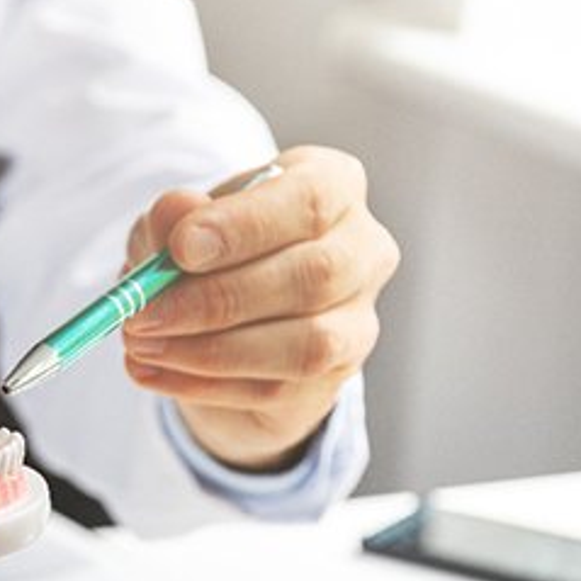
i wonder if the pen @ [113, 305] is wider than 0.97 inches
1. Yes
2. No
2.
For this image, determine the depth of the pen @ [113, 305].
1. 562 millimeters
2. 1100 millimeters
2.
